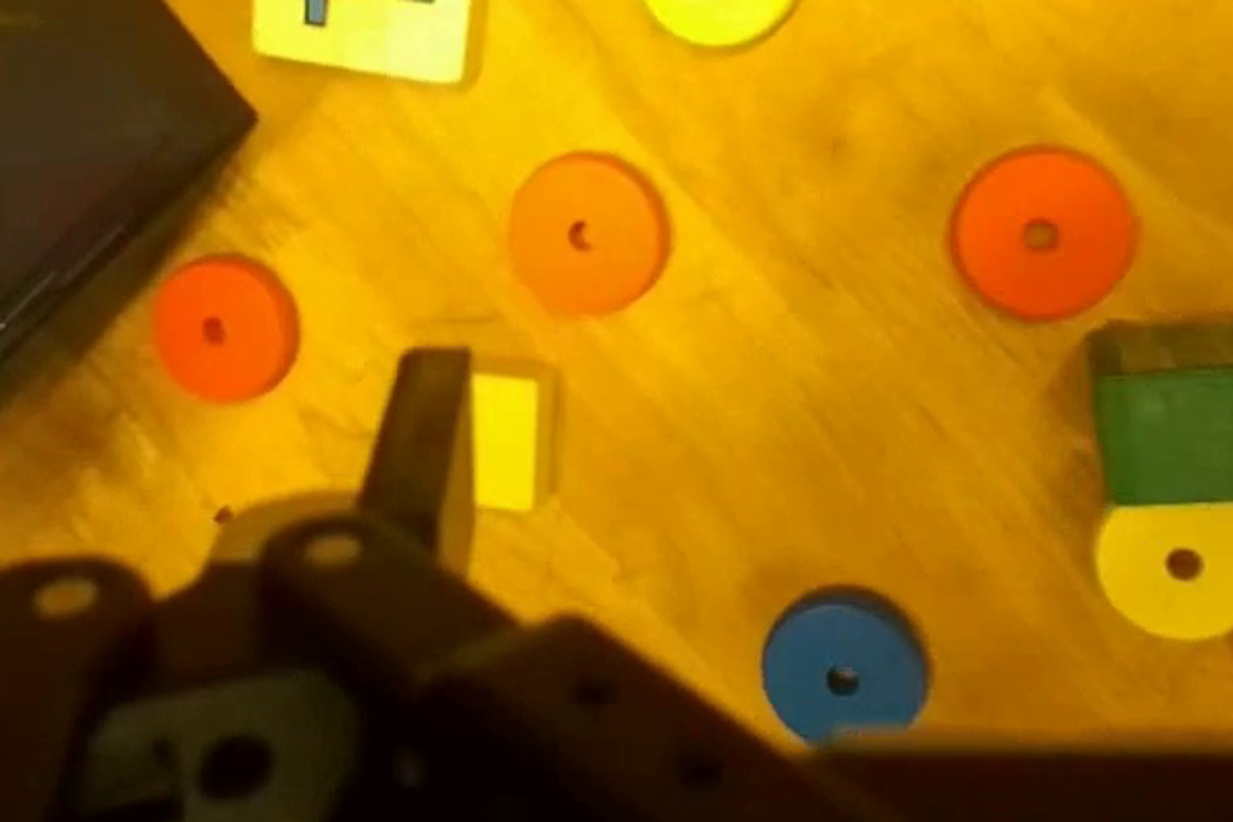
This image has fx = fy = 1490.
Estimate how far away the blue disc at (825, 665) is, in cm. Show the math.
Physical size ≈ 3.7 cm
Endpoints: (764, 677), (920, 647)
Apparent size = √((920 - 764)² + (677 - 647)²) = 159 px
Distance = focal length · physical size / apparent size = 1490 · 3.7 / 159 = 34.7 cm
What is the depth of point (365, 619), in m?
0.106
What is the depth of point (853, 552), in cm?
34.9
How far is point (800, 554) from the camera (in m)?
0.352
